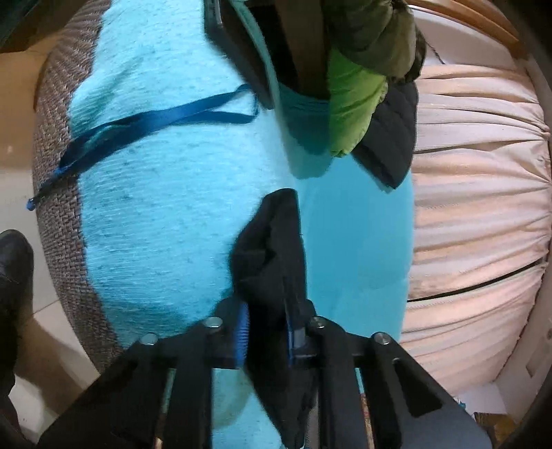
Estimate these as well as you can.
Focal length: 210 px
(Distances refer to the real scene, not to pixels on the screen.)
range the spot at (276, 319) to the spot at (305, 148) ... 60.1 cm
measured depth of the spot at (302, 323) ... 8.4 cm
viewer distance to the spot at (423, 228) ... 86.9 cm
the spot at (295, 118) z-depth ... 58.5 cm
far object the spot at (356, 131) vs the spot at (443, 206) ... the spot at (443, 206)
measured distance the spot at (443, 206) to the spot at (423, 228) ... 17.2 cm
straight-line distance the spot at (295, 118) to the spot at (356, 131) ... 20.8 cm
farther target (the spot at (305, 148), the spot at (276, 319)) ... the spot at (305, 148)
